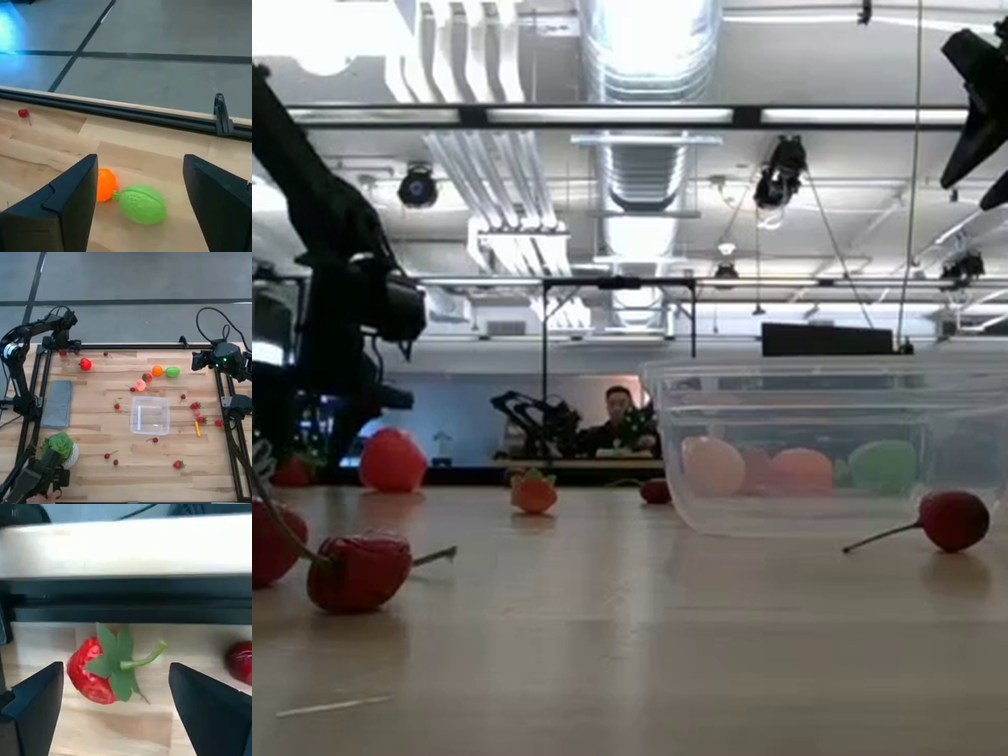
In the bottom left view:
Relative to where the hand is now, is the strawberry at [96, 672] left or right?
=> left
